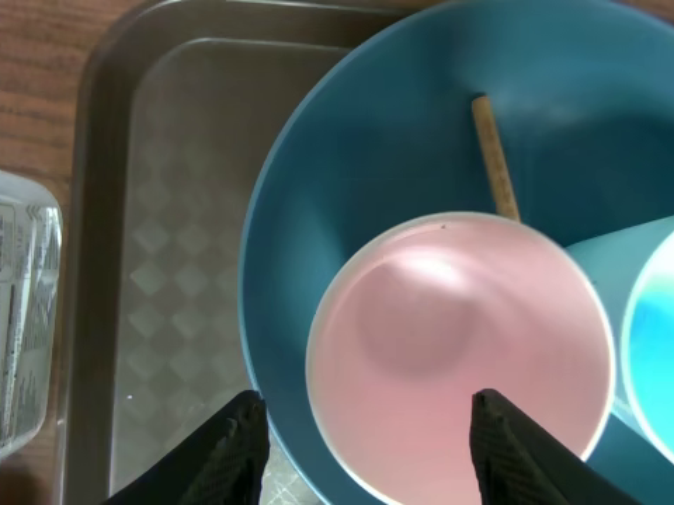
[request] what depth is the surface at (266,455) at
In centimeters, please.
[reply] 10 centimeters.
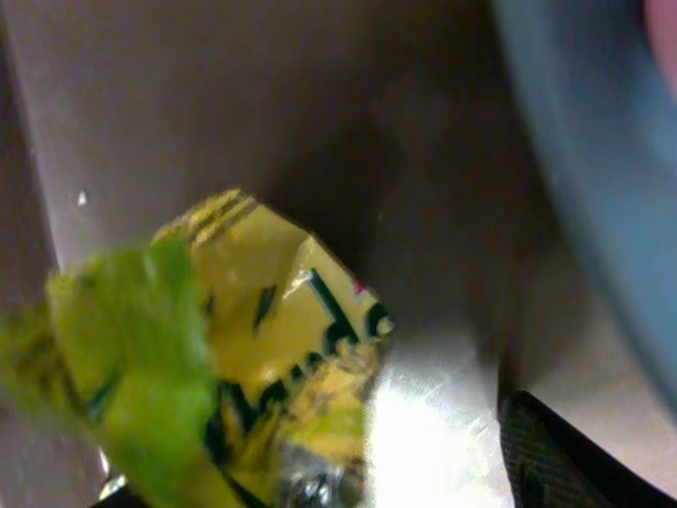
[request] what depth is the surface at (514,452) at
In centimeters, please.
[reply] 8 centimeters.
